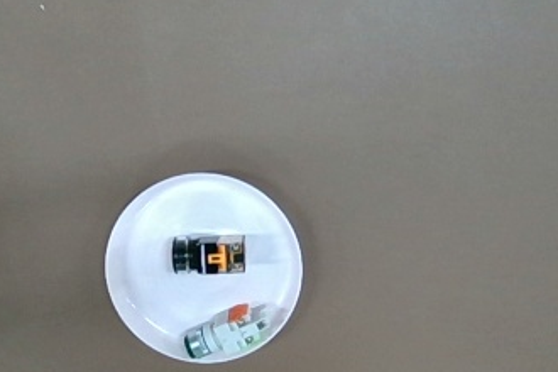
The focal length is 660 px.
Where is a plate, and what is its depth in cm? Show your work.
Pixel: (142, 269)
Edge pixels: (105, 268), (301, 268)
Size in pixels = 301 - 105 = 196 px
Real size ~ 18.5 cm
Distance from the camera = focal length * real size / size in pixels = 660 * 18.5 / 196 = 62.3 cm
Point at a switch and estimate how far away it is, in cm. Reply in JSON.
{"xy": [210, 252], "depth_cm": 59.2}
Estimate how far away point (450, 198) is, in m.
0.611
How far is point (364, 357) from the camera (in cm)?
64.2
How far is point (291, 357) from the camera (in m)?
0.644
